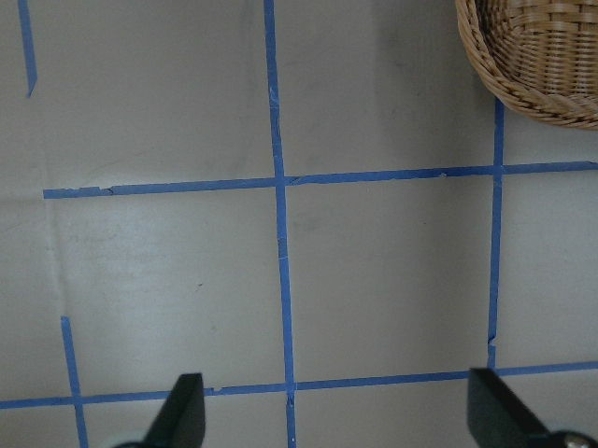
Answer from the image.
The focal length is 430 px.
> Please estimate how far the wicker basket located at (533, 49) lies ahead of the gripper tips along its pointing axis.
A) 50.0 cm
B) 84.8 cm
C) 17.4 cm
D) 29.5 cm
D
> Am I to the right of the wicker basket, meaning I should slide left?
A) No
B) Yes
A
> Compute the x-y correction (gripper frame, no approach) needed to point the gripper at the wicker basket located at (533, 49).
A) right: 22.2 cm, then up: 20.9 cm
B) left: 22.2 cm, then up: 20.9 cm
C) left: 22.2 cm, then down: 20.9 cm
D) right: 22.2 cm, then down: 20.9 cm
A
